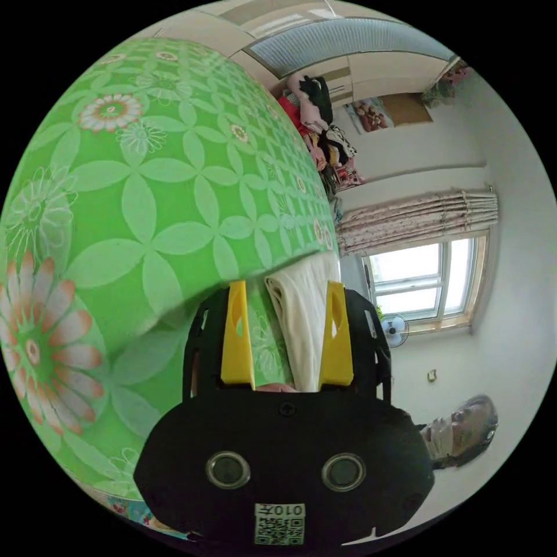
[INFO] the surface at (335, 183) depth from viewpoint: 1.9m
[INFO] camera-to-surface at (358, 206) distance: 2.0m
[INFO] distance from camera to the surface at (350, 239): 2.2m
